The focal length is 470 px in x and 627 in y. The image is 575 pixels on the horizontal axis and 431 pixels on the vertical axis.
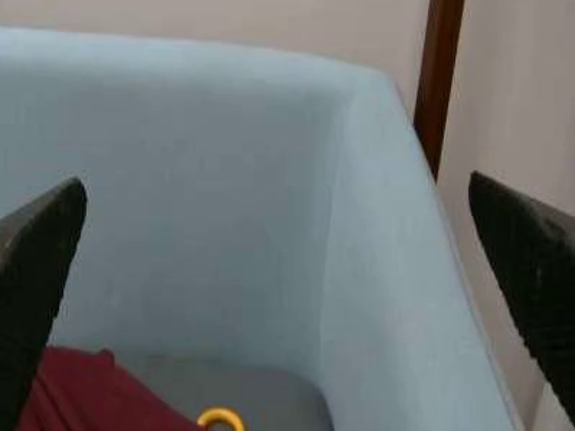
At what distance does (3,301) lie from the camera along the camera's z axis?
8.1 centimetres

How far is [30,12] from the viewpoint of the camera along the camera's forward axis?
1.588 ft

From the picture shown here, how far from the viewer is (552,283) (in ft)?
0.32

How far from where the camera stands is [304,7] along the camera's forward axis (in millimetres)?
498
